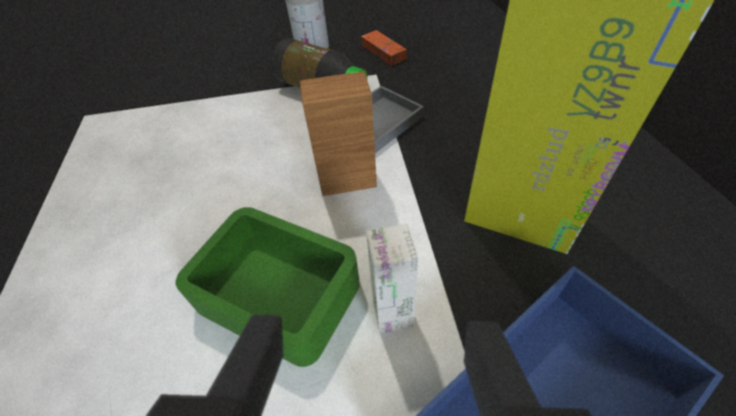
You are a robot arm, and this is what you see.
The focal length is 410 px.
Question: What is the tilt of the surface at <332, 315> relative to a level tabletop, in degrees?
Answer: Approximately 90 degrees

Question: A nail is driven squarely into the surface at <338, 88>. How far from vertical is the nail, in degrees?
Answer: Approximately 0 degrees

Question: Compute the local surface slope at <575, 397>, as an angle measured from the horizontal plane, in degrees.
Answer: Approximately 0 degrees

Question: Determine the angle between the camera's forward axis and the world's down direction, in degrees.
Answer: Approximately 40 degrees

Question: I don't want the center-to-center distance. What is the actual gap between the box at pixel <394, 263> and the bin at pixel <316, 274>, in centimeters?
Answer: Approximately 1.5 cm

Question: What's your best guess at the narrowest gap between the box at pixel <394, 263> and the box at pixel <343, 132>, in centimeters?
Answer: Approximately 11.3 cm

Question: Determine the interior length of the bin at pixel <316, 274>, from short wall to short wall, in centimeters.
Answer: Approximately 9.3 cm

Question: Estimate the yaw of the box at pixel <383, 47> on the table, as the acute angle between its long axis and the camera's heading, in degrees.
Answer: Approximately 31 degrees

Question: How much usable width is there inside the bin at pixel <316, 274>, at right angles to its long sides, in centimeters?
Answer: Approximately 6.5 cm

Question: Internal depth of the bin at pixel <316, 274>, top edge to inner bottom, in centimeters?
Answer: Approximately 2.8 cm

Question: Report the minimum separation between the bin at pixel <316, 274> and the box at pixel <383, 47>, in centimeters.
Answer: Approximately 28.1 cm

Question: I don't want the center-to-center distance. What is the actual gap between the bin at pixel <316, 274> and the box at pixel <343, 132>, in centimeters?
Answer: Approximately 5.8 cm

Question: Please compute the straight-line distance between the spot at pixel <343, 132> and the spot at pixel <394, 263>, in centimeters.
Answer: Approximately 14.0 cm

